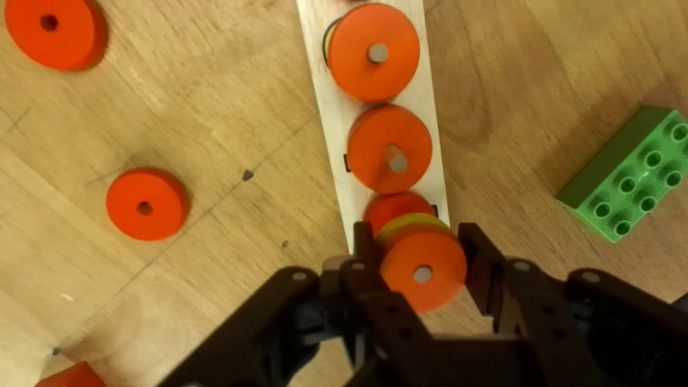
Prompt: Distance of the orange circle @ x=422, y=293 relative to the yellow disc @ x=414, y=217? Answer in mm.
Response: 30

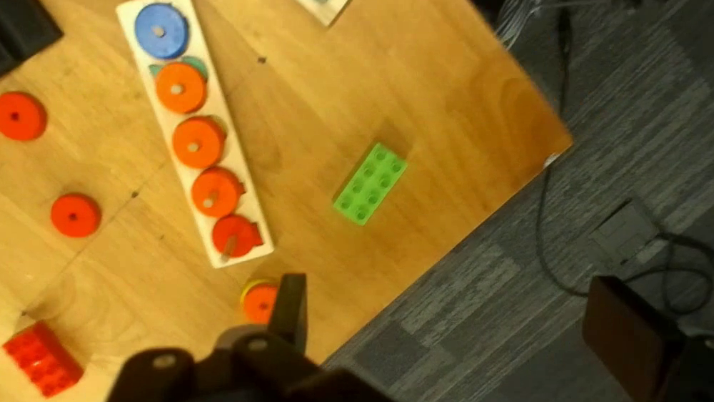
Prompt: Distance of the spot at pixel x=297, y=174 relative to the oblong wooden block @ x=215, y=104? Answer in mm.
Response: 86

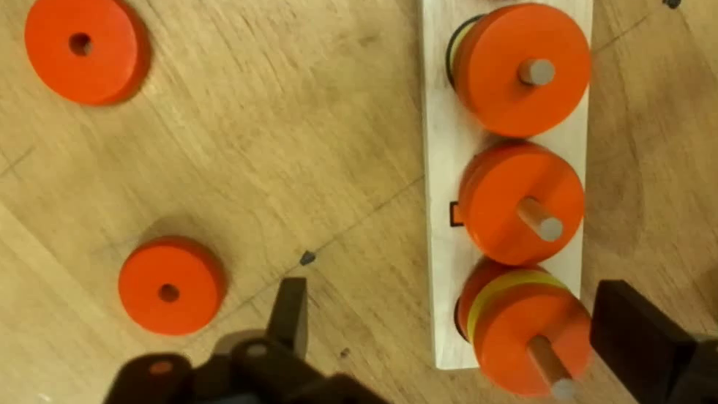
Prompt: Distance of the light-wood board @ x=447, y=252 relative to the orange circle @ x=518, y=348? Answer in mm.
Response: 41

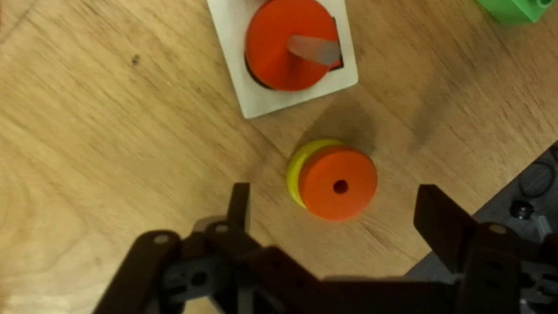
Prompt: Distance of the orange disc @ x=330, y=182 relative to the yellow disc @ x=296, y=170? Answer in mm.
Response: 17

